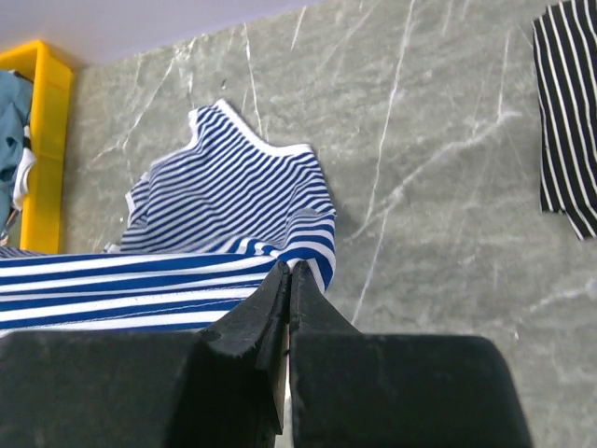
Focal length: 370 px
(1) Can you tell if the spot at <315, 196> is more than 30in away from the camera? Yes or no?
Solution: No.
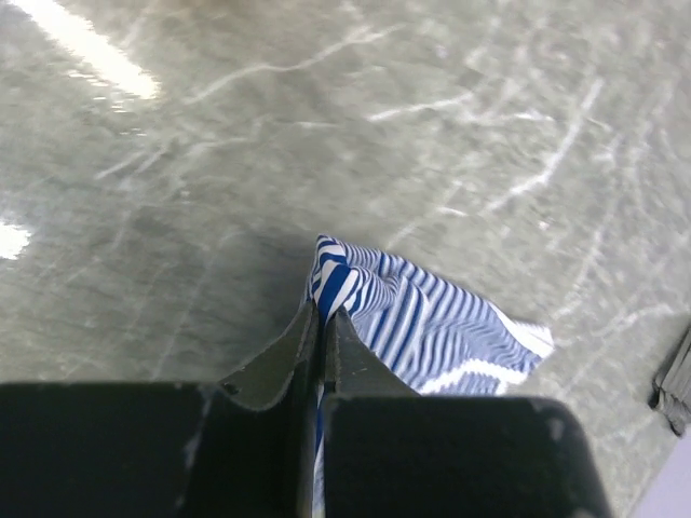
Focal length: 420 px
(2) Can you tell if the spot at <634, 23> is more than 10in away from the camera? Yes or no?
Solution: Yes.
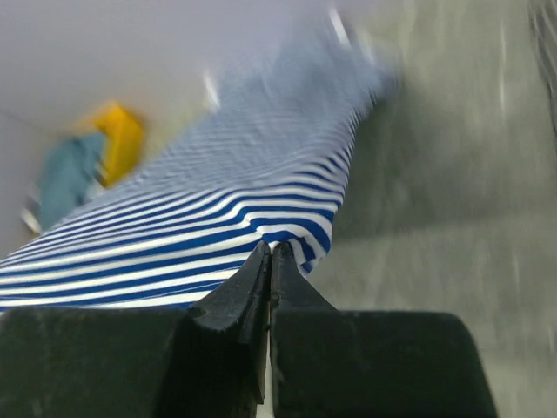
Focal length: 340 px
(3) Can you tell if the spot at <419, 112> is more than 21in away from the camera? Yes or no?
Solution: No.
